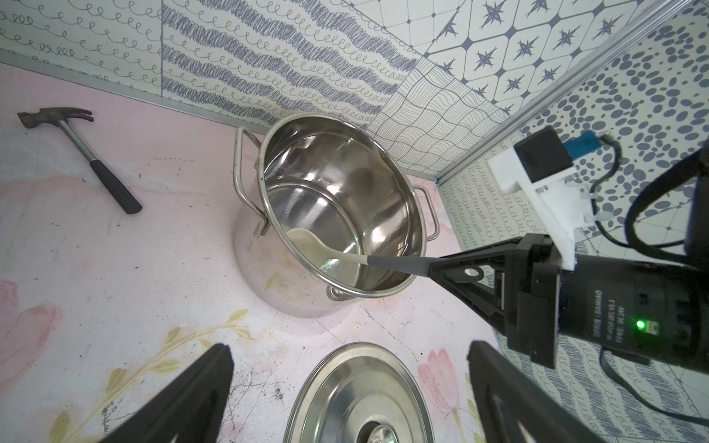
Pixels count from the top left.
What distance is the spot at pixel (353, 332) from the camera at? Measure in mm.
431
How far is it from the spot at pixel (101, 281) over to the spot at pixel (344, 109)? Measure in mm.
486
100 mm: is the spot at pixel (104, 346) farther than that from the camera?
yes
